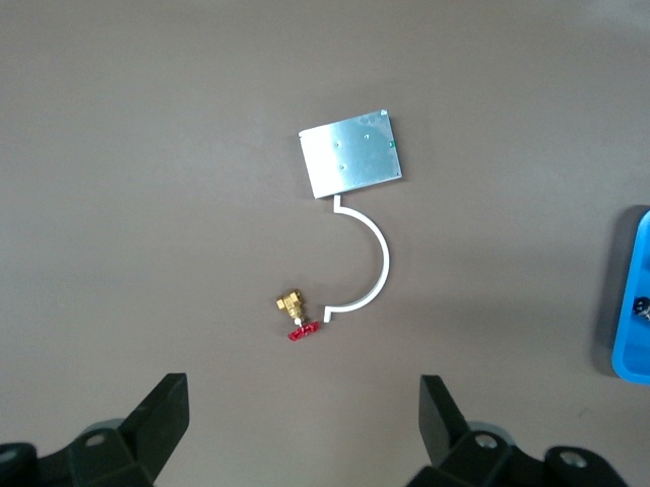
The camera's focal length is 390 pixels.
1. In this picture, how far from the camera is the surface at 427,434?
13.8 centimeters
2. Depth estimate for the surface at 288,229, please.
62.7 centimeters
3. What's the depth of the surface at 6,155 in this frame?
65.7 centimeters
4. Along the viewing direction, how far away is the surface at 303,298?
63.8 centimeters
5. distance from camera to the surface at 318,213?
61.9 centimeters
6. How long would a straight line from the surface at 6,155 to the surface at 288,229 be?
49.6 centimeters
